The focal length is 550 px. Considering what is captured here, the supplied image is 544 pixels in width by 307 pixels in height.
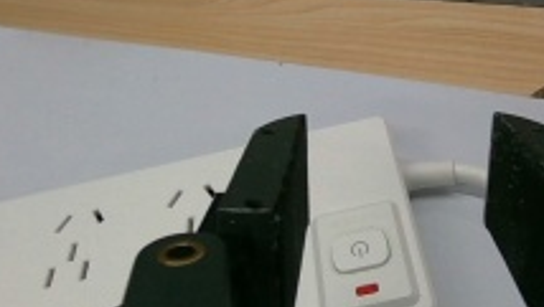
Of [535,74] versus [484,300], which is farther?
[535,74]

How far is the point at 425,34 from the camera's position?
316mm

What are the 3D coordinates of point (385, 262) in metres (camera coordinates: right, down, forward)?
(0.035, 0.033, 0.168)

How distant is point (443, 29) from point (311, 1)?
10.0 cm

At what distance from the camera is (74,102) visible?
0.32m

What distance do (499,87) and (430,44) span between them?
5.5 cm

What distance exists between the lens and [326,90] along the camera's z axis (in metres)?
0.27

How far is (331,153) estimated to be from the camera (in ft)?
0.68

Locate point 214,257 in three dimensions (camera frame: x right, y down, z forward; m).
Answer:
(-0.007, 0.013, 0.072)

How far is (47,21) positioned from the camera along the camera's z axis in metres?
0.45

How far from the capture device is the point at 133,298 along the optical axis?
0.216 ft

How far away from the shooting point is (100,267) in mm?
203

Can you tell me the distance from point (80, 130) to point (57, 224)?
92 millimetres

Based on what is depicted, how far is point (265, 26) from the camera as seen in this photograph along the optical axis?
0.37 meters

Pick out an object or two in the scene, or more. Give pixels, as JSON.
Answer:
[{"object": "white plastic power strip", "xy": [125, 254]}]

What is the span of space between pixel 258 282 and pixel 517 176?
46 mm

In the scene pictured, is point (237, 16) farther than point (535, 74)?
Yes

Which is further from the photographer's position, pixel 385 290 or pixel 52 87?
pixel 52 87
